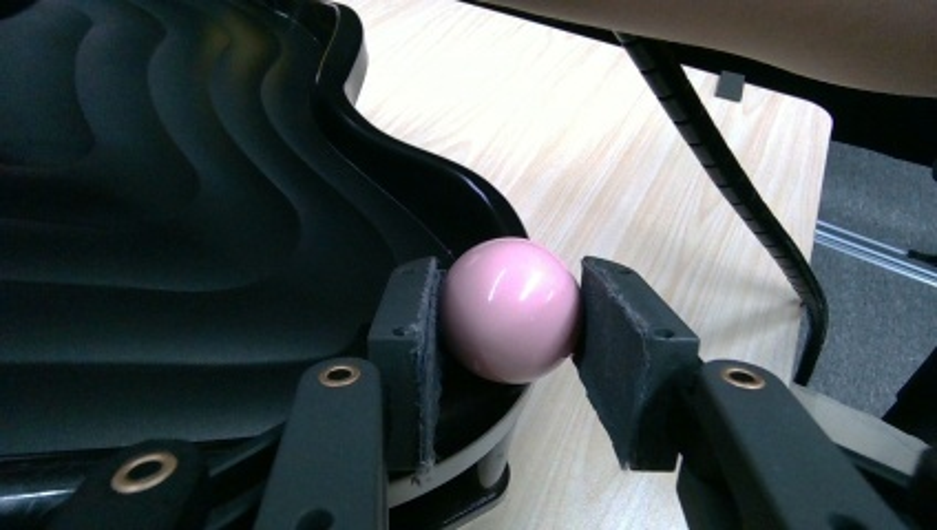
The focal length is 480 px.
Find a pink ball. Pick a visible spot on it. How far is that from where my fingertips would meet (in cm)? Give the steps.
Where the fingertips would meet: at (509, 297), depth ≈ 11.4 cm
Pink ball: at (511, 308), depth ≈ 9.0 cm
Forward = object depth − fingertip depth = 9.0 − 11.4 = -2.4 cm
Right of the fingertips ≈ -0.2 cm
Down from the fingertips ≈ 0.1 cm
Straight-line distance = √(forward² + right² + down²) = √((-2.4)² + (-0.2)² + 0.1²) = 2.4 cm
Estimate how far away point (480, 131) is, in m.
0.367
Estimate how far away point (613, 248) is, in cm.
29.6
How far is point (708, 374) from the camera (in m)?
0.068
